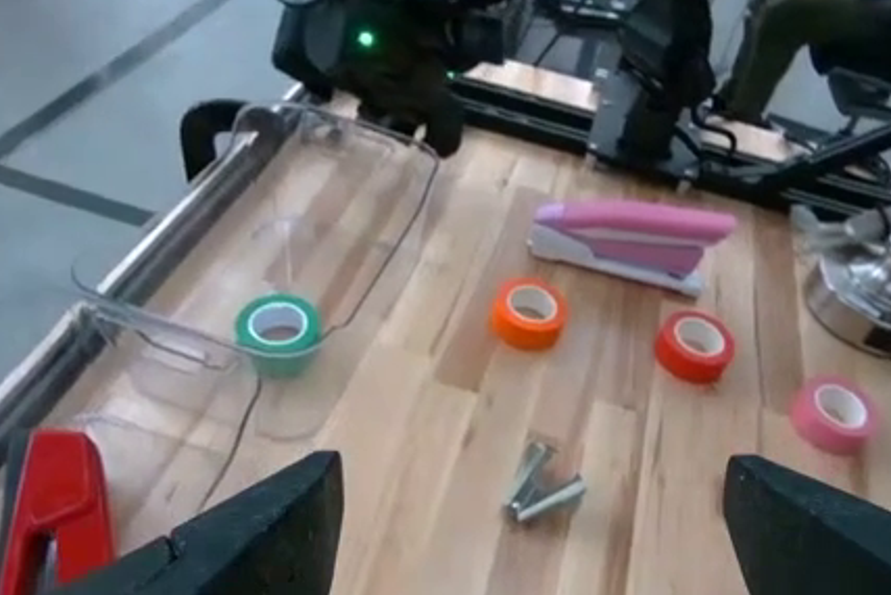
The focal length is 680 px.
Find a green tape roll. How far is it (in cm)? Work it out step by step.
Position in the image: (278, 324)
Edges: (236, 337), (320, 337)
Size in pixels = 320 - 236 = 84 px
Actual size ~ 6.0 cm
Depth = focal length * actual size / size in pixels = 680 * 6.0 / 84 = 48.6 cm
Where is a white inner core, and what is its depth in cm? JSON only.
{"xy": [839, 403], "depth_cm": 54.9}
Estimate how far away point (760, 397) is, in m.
0.567
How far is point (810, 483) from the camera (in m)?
0.093
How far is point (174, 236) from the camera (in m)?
0.572
